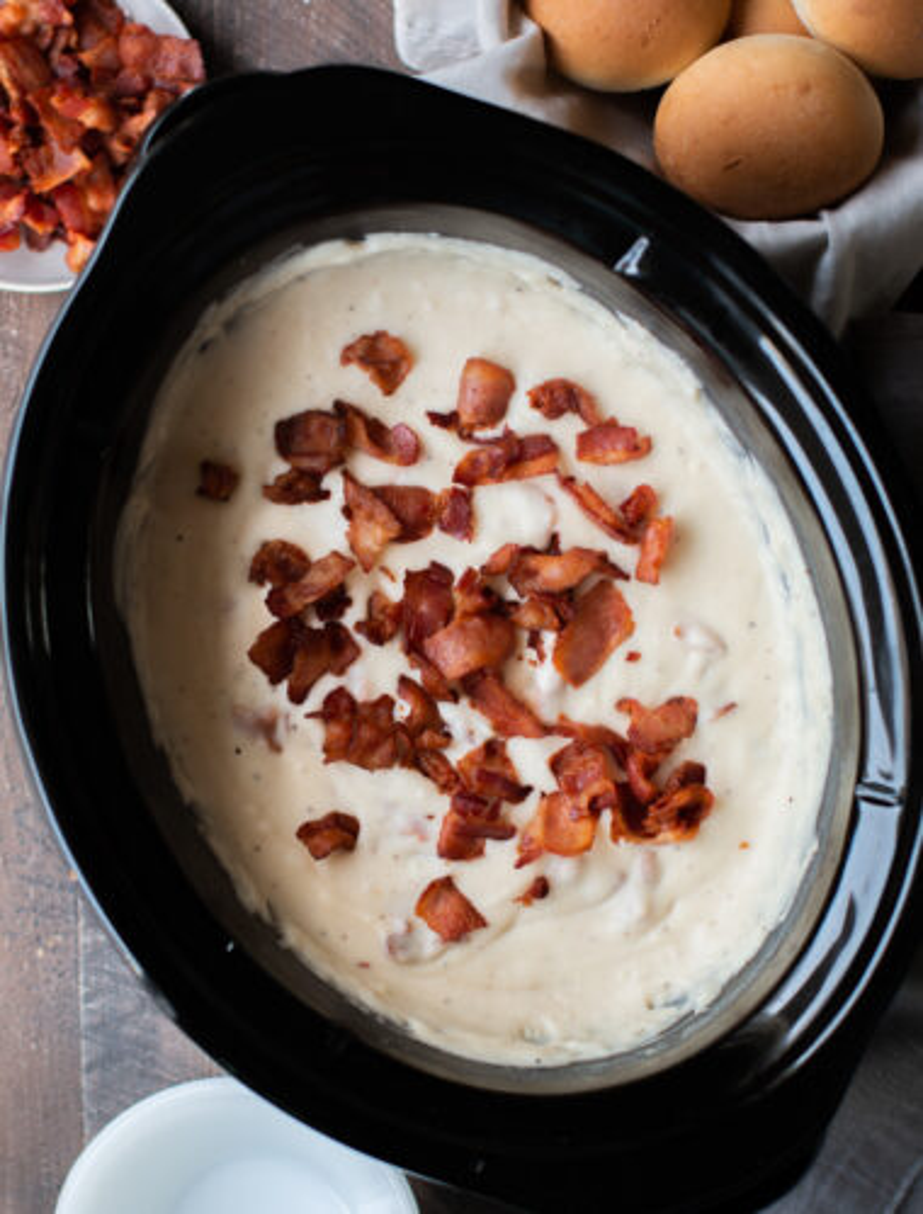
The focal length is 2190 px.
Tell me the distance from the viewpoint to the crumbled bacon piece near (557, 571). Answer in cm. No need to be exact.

66 centimetres

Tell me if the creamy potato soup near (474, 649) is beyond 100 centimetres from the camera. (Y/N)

N

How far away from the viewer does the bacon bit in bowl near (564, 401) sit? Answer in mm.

663 millimetres

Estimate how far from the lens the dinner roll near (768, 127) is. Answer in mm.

675 millimetres

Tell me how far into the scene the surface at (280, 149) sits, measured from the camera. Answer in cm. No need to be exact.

63 centimetres

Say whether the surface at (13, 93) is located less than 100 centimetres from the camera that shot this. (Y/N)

Y

